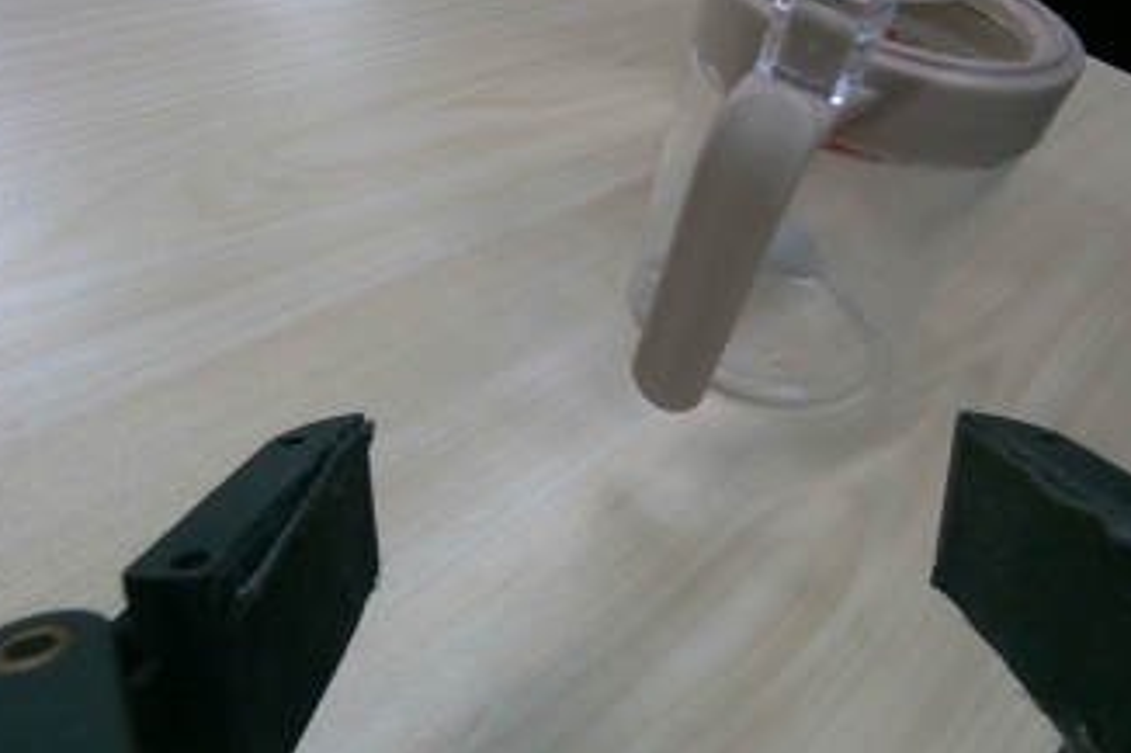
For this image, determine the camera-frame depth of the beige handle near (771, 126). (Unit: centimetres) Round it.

The camera is separated from the beige handle near (771, 126) by 13 centimetres.

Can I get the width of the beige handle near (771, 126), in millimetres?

To grasp the beige handle near (771, 126), the gripper must open about 17 millimetres.

